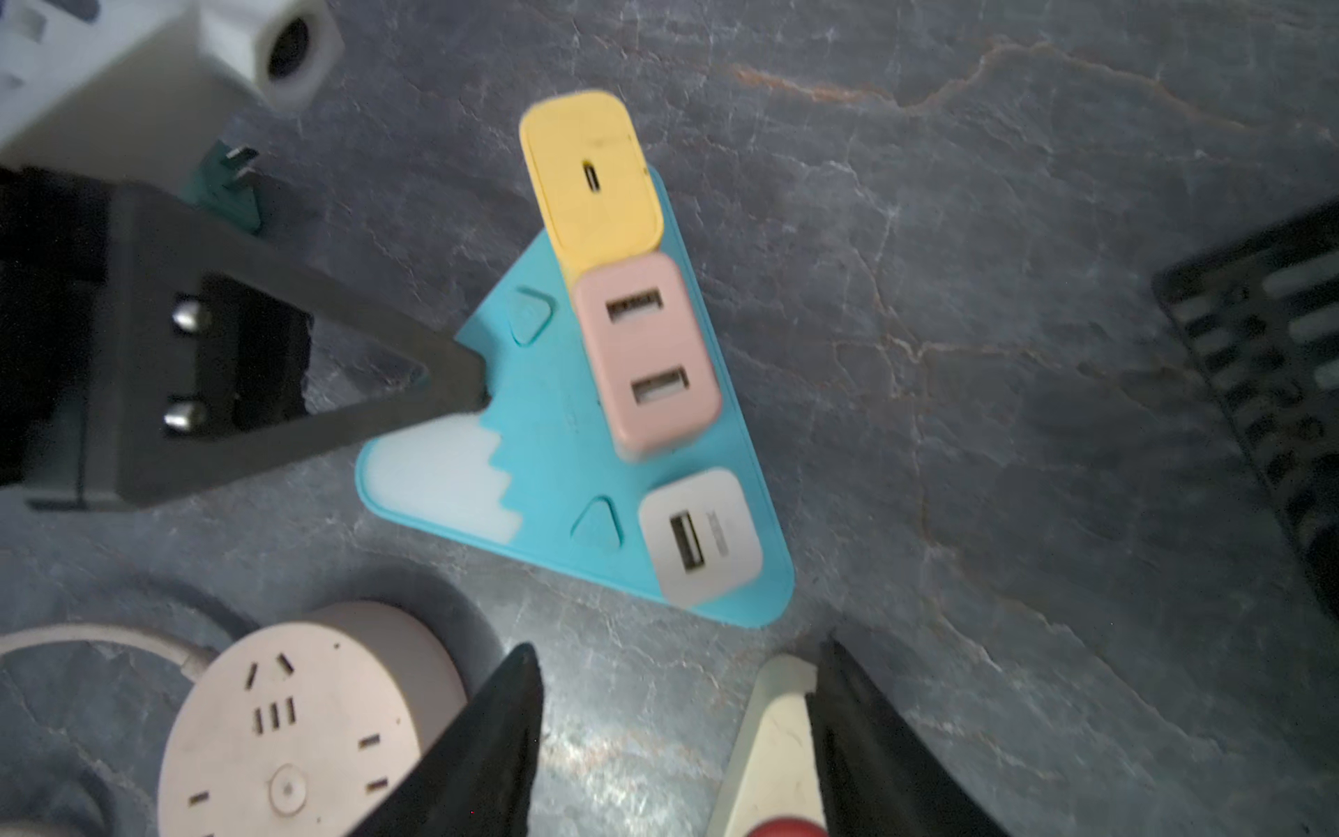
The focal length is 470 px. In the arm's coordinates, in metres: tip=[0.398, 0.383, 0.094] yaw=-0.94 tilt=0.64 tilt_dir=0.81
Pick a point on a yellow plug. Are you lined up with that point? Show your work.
Yellow plug: at (589, 183)
Where the gripper would land if it went straight down: (701, 595)
Gap right in the picture ≈ -0.020 m
Gap up in the picture ≈ 0.103 m
Picture right, in the arm's axes = (cos(yaw), sin(yaw)) = (cos(-0.94), sin(-0.94)) = (0.590, -0.808)
Picture up, in the arm's axes = (-sin(yaw), cos(yaw)) = (0.808, 0.590)
Move = gap right × picture right + gap up × picture up = -0.020 × (0.590, -0.808) + 0.103 × (0.808, 0.590) = (0.071, 0.077) m
Target = tip + move = (0.398, 0.383) + (0.071, 0.077) = (0.469, 0.460) m
Length of the move = √(0.071² + 0.077²) = 0.105 m
Lined up (within 0.02 m)? 0.105 ≥ 0.02, so no
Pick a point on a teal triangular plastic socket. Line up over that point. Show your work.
Teal triangular plastic socket: at (551, 404)
Where the gripper would land if it went straight down: (701, 595)
Gap right in the picture ≈ -0.041 m
Gap up in the picture ≈ 0.058 m
Picture right, in the arm's axes = (cos(yaw), sin(yaw)) = (cos(-0.94), sin(-0.94)) = (0.590, -0.808)
Picture up, in the arm's axes = (-sin(yaw), cos(yaw)) = (0.808, 0.590)
Move = gap right × picture right + gap up × picture up = -0.041 × (0.590, -0.808) + 0.058 × (0.808, 0.590) = (0.023, 0.067) m
Target = tip + move = (0.398, 0.383) + (0.023, 0.067) = (0.421, 0.450) m
Length of the move = √(0.023² + 0.067²) = 0.071 m
Lined up before the move (within 0.02 m)? 0.071 ≥ 0.02, so no
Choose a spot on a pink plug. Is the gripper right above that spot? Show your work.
Pink plug: at (648, 356)
Where the gripper would land if it went straight down: (701, 595)
Gap right in the picture ≈ -0.005 m
Gap up in the picture ≈ 0.062 m
Picture right, in the arm's axes = (cos(yaw), sin(yaw)) = (cos(-0.94), sin(-0.94)) = (0.590, -0.808)
Picture up, in the arm's axes = (-sin(yaw), cos(yaw)) = (0.808, 0.590)
Move = gap right × picture right + gap up × picture up = -0.005 × (0.590, -0.808) + 0.062 × (0.808, 0.590) = (0.047, 0.041) m
Target = tip + move = (0.398, 0.383) + (0.047, 0.041) = (0.445, 0.424) m
Length of the move = √(0.047² + 0.041²) = 0.062 m
Lined up (within 0.02 m)? 0.062 ≥ 0.02, so no
